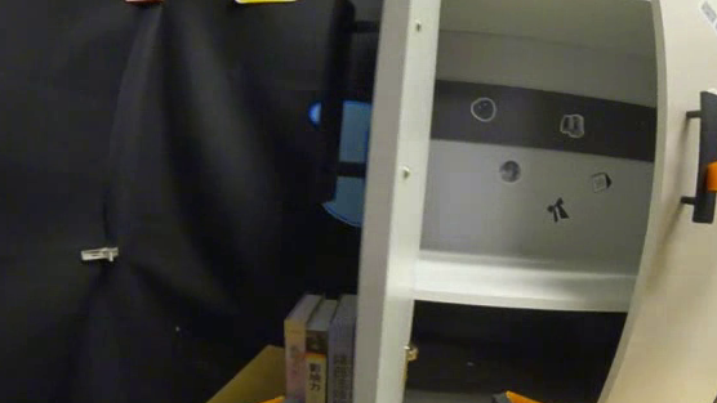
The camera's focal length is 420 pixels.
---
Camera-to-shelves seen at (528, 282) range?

Approximately 19.5 in

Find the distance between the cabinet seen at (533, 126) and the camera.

Approximately 26.7 in

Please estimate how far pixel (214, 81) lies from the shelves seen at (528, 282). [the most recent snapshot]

Approximately 33.2 in

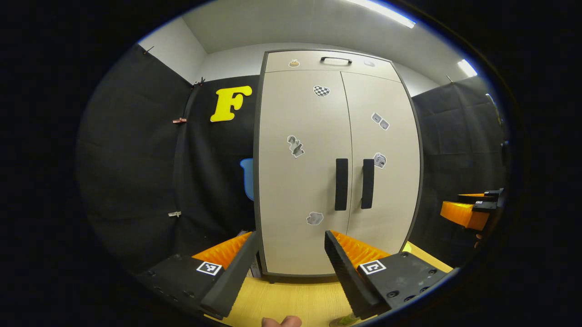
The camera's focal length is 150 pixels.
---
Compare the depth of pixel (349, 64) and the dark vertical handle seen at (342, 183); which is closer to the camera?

The dark vertical handle seen at (342, 183)

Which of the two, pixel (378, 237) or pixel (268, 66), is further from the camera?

Pixel (268, 66)

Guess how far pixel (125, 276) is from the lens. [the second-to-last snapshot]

Approximately 35.5 in

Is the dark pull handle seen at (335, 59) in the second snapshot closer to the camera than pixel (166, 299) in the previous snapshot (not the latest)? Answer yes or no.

Yes

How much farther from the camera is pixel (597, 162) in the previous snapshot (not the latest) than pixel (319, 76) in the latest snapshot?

11.7 in

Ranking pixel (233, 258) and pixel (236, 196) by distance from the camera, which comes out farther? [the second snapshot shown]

Pixel (236, 196)

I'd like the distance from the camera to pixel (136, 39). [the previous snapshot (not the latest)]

Approximately 33.4 in

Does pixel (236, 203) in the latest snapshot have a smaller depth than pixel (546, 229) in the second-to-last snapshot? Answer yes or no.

No

